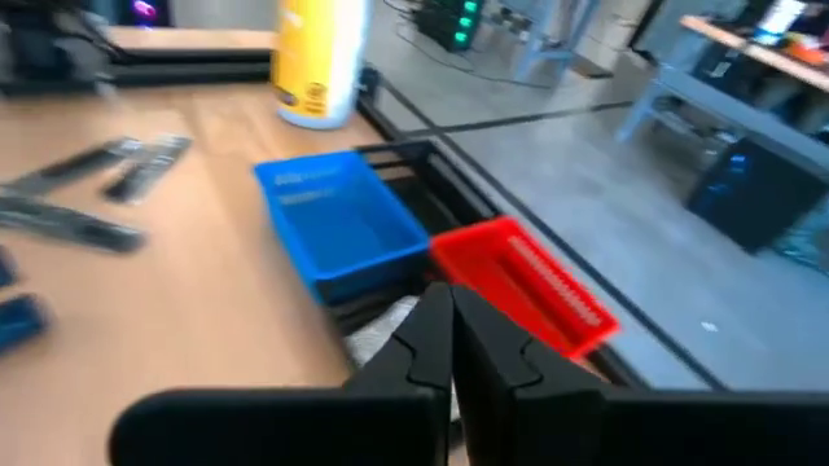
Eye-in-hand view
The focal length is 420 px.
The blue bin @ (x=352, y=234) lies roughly 34 centimeters from the fingertips.
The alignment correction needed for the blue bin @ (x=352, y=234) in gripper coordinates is 7 centimeters to the left and 10 centimeters down.
